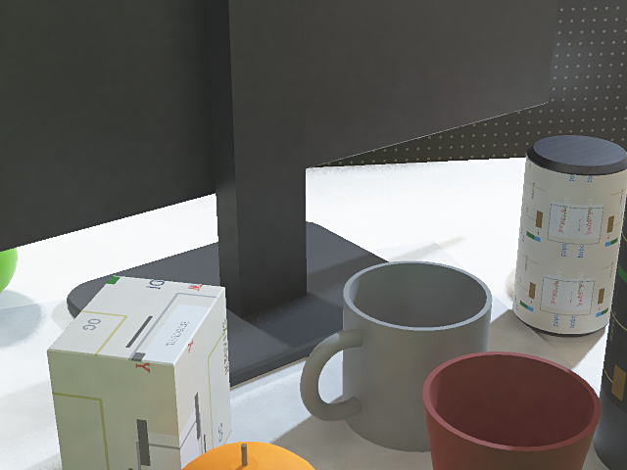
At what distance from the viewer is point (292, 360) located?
634 mm

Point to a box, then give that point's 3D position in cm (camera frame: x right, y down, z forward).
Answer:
[142, 377], at (-8.0, 6.7, 46.7)

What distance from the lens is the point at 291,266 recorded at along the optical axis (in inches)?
26.82

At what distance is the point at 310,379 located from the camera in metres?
0.527

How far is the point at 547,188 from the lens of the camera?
62.6cm

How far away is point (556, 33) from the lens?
107.5 cm

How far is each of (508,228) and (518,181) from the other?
4.31 inches

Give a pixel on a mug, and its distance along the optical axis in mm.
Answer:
(397, 352), 528 mm

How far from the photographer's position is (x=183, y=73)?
610mm

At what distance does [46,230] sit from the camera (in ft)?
1.930

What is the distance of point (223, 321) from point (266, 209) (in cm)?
13.4

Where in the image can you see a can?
[569, 234]

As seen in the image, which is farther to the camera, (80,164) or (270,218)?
(270,218)

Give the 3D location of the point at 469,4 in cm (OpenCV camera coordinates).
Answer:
(11.6, -17.1, 73.9)

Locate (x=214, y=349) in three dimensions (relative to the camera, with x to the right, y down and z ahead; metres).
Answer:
(-0.052, 0.060, 0.521)

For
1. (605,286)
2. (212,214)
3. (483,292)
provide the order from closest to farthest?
(483,292), (605,286), (212,214)

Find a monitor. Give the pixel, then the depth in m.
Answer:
(238, 129), 0.616 m

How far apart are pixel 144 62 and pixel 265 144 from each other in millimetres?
93

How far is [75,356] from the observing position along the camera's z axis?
1.544 feet

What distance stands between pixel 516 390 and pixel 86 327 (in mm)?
217

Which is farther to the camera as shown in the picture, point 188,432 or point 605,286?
point 605,286
